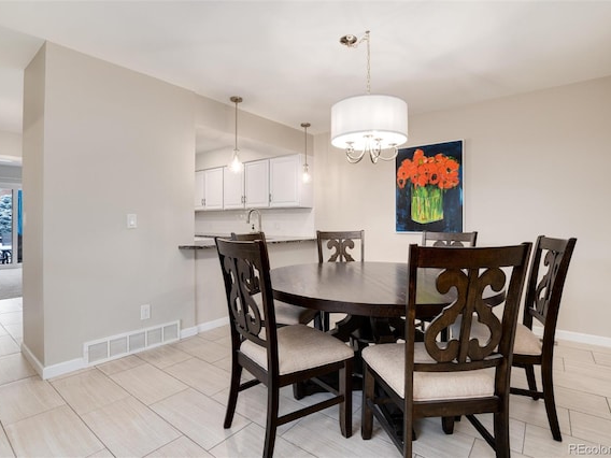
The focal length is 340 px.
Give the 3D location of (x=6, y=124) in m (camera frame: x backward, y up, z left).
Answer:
(-4.15, 1.33, 3.79)

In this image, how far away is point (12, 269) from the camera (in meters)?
7.31

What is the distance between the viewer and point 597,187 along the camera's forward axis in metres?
3.07

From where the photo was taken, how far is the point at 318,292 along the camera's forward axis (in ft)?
5.36

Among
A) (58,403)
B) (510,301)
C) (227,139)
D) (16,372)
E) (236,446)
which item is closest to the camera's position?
(510,301)

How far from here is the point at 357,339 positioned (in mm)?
2239

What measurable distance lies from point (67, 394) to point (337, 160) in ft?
12.4

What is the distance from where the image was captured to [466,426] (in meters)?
1.82

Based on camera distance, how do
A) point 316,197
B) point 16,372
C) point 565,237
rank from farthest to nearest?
point 316,197 → point 565,237 → point 16,372

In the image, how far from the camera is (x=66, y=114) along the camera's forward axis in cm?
237

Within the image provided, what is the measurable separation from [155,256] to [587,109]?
4.05 metres

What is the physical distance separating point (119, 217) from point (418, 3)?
8.45 feet

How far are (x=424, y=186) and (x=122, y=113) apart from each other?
313cm

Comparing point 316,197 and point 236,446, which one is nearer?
point 236,446

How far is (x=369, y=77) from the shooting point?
2.91m

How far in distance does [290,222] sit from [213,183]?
4.76 ft

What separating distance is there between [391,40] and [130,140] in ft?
7.04

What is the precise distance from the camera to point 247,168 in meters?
4.99

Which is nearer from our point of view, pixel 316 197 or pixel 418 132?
pixel 418 132

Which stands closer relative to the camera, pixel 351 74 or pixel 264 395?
pixel 264 395

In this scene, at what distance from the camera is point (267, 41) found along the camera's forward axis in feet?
7.70

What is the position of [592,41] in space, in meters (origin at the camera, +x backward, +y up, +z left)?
(-2.44, 1.32, -2.01)

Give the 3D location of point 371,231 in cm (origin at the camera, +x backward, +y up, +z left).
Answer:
(-434, -3, -84)
